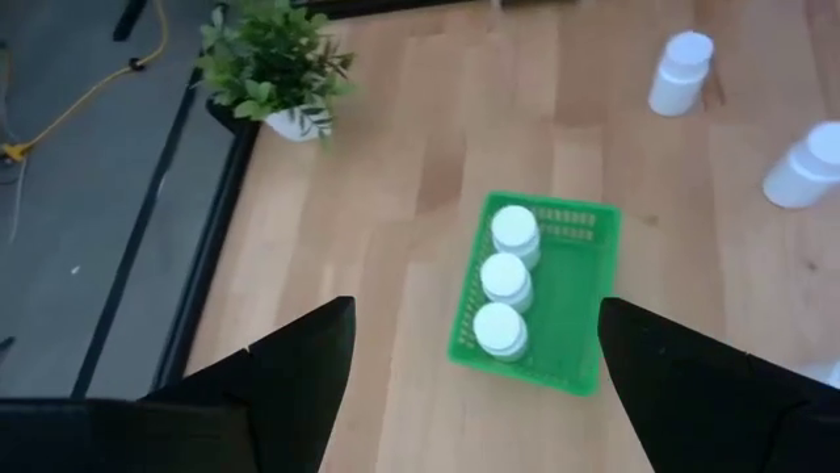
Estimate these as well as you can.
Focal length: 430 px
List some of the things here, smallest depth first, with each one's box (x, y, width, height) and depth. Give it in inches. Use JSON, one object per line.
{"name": "white bottle", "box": [763, 122, 77, 87], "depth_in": 12.4}
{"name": "white bottle", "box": [472, 302, 56, 59], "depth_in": 12.7}
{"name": "white bottle", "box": [480, 254, 53, 60], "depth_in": 13.2}
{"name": "white bottle", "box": [491, 205, 50, 66], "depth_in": 13.7}
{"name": "white bottle", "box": [648, 30, 66, 87], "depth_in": 14.4}
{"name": "green plastic basket", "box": [449, 192, 172, 203], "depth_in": 15.5}
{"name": "potted green plant", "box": [198, 0, 155, 141], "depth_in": 17.7}
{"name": "yellow cable", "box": [1, 0, 168, 162], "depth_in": 96.5}

